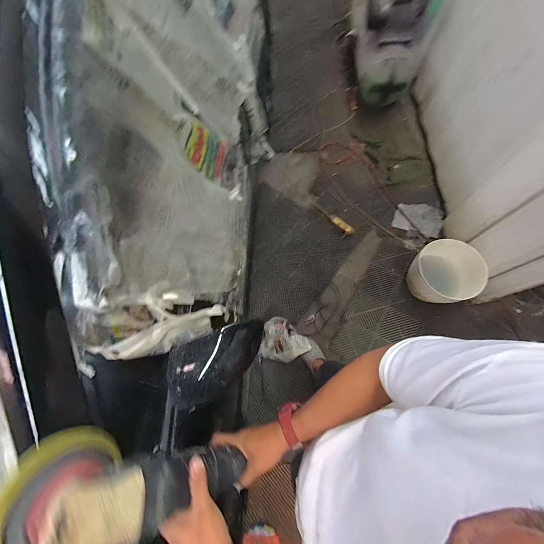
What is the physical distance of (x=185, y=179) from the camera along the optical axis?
62.0 cm

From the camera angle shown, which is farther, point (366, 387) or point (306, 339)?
point (306, 339)

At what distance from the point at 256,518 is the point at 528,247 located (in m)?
1.774

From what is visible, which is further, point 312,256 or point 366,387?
point 312,256

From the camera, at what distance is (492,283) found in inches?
56.95

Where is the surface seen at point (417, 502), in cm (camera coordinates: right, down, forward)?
(12.3, 19.5, 22.1)

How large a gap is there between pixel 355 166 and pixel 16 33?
1838mm

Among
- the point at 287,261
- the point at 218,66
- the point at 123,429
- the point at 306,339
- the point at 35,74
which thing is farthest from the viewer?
the point at 287,261

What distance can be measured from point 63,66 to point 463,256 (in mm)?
1631

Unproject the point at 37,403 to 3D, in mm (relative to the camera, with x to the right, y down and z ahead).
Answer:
(-338, 189, 376)

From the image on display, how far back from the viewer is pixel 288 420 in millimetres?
488

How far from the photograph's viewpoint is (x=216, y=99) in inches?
30.49

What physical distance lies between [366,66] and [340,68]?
49.2 centimetres

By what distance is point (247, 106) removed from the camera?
97.4cm

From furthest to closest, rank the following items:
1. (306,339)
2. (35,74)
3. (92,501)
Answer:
(306,339)
(35,74)
(92,501)

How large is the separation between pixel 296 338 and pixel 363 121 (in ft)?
5.675

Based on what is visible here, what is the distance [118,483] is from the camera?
0.315m

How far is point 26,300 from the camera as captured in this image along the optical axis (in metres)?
0.372

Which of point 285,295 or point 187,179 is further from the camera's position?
point 285,295

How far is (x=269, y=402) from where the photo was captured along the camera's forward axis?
1.387 meters

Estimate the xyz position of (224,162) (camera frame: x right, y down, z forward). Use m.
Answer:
(-0.143, -0.331, 0.792)

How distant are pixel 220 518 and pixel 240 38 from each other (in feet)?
4.347

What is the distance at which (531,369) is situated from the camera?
7.77 inches
